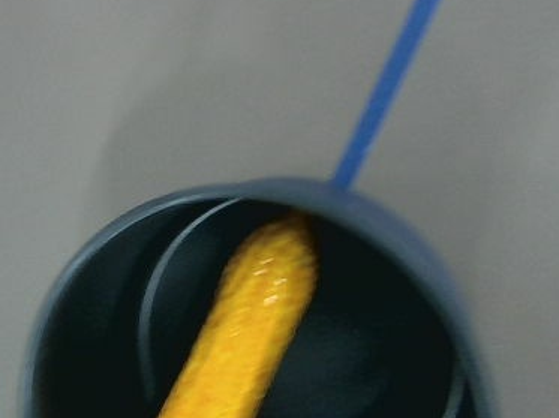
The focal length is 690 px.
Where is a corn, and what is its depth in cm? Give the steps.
Pixel: (267, 280)
Edge pixels: (197, 339), (274, 372)
Apparent size = √((274 - 197)² + (372 - 339)²) = 84 px
Physical size ≈ 3.5 cm
Depth = focal length × physical size / apparent size = 690 × 3.5 / 84 = 28.8 cm
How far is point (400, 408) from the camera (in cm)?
30.4
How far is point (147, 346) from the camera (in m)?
0.333
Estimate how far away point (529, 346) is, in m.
0.292
